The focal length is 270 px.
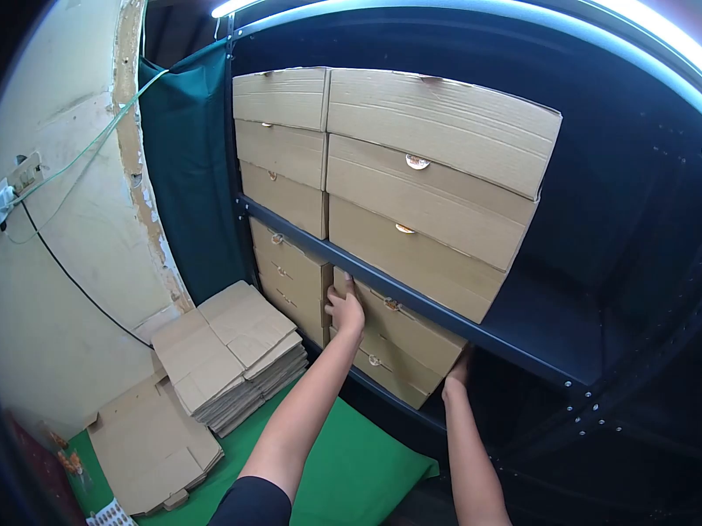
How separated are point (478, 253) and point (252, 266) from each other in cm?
67.9

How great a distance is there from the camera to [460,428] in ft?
1.262

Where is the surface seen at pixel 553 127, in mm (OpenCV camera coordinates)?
(195, -135, 183)

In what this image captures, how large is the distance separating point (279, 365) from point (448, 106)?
29.35 inches

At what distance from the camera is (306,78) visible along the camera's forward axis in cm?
33.8

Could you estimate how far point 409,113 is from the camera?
11.11 inches

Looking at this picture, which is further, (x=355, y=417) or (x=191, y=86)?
(x=355, y=417)

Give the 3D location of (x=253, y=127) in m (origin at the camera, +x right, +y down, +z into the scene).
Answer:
(-0.208, -0.274, 0.477)

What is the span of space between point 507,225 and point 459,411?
34.0cm

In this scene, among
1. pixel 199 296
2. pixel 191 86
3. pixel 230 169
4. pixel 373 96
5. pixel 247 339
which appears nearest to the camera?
pixel 373 96

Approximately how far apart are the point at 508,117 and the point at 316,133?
28.0 cm

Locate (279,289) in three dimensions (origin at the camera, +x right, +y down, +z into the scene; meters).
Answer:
(-0.210, 0.077, 0.764)

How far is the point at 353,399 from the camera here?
27.32 inches

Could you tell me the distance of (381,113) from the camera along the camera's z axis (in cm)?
30.6

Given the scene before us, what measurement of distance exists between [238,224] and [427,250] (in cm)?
56.4

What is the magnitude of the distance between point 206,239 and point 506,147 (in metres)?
0.740

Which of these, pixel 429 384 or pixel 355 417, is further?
pixel 355 417

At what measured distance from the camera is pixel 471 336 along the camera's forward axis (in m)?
0.373

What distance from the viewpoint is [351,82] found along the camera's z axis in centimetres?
30.5

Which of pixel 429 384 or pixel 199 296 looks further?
pixel 199 296

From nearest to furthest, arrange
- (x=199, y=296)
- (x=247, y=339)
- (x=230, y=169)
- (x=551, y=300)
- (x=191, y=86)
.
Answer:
(x=551, y=300), (x=191, y=86), (x=230, y=169), (x=247, y=339), (x=199, y=296)

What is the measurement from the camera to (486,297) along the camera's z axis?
13.03 inches

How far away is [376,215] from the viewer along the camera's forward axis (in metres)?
0.392
